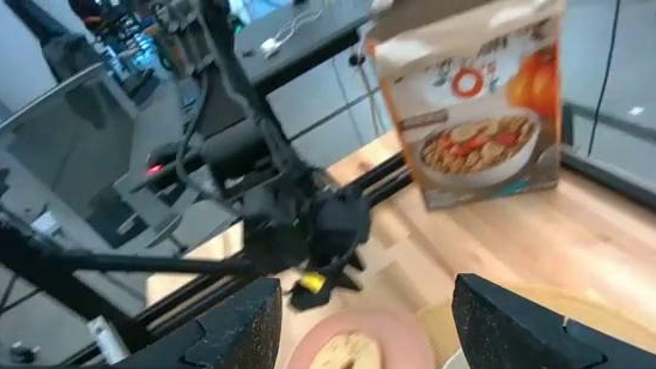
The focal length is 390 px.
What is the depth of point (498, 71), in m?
0.453
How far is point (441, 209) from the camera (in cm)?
62.8
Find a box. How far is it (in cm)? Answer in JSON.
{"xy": [465, 53], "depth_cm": 43.2}
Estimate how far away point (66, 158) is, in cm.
135.6
